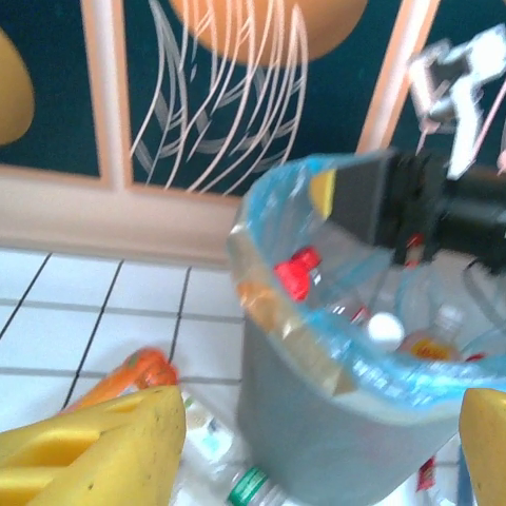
If the red label seen at (293, 274) is tapped gently on its right side as the camera sees it, so it shifts a bit, are the orange bottle seen at (146, 369) and the red label seen at (293, 274) closer together or further apart afterwards?
a) closer together b) further apart
a
In a left-to-right scan of the image, is the orange bottle seen at (146, 369) met before or after the midpoint?
a) before b) after
a
Suppose we store range-from-camera for the orange bottle seen at (146, 369) and the red label seen at (293, 274). Which gets the maximum of the two ranges, the orange bottle seen at (146, 369) or the red label seen at (293, 274)?
a) the red label b) the orange bottle
b
To touch the orange bottle seen at (146, 369), would the camera have to travel farther than the red label seen at (293, 274) is from it?
a) no b) yes
b
